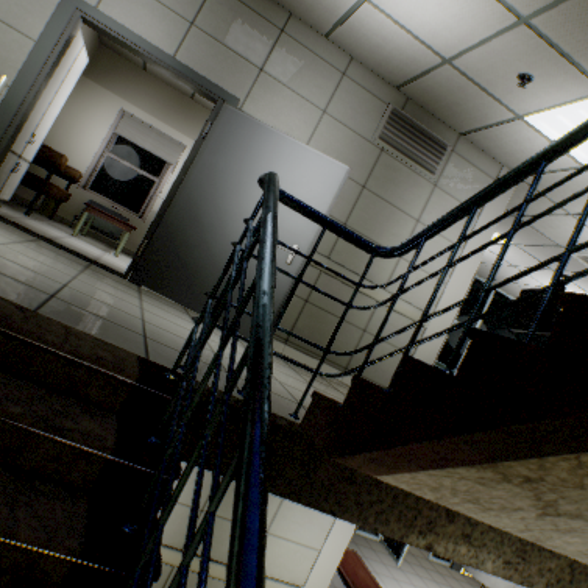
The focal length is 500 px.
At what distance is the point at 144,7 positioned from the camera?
472 cm

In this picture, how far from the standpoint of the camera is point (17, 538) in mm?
1351

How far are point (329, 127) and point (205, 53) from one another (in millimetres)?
1522

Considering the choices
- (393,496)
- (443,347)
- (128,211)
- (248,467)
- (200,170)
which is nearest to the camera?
(248,467)

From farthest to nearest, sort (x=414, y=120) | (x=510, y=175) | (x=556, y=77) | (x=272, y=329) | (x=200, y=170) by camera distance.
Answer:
1. (x=414, y=120)
2. (x=200, y=170)
3. (x=556, y=77)
4. (x=510, y=175)
5. (x=272, y=329)

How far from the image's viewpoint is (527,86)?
4.48 metres

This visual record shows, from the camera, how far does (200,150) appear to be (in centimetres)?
496

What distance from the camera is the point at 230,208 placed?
16.3 ft

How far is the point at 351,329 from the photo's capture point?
584 cm

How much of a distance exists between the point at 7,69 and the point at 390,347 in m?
4.90

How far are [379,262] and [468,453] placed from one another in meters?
4.31

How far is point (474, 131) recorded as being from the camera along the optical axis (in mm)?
5730

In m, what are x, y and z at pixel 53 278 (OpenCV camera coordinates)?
(-1.46, -0.11, 3.03)

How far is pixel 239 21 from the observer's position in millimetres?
5006

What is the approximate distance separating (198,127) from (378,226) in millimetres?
5572

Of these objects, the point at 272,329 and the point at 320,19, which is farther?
the point at 320,19

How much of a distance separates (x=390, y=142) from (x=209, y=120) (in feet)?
6.85

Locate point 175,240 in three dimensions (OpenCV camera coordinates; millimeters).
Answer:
(-1177, -547, 4941)

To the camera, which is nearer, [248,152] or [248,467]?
[248,467]

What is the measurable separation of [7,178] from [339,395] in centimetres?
429

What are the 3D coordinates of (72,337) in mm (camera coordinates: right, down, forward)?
(-858, 161, 1952)

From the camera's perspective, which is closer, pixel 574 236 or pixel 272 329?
pixel 272 329

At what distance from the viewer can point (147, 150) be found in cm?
953
